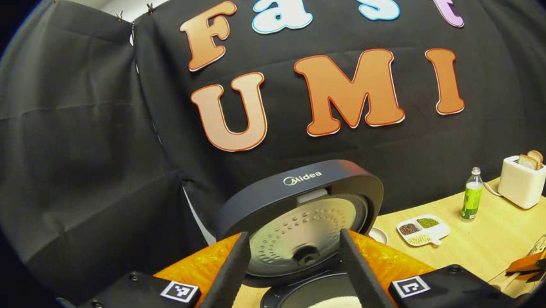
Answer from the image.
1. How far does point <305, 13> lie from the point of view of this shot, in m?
Point <305, 13> sits about 0.566 m away.
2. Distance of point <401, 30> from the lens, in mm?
500 mm, roughly.
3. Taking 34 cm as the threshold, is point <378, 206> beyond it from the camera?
nope
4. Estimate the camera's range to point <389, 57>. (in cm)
54.1 cm from the camera.
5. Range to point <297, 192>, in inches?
That's 6.9 in.
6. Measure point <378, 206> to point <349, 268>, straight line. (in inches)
About 6.0 in.
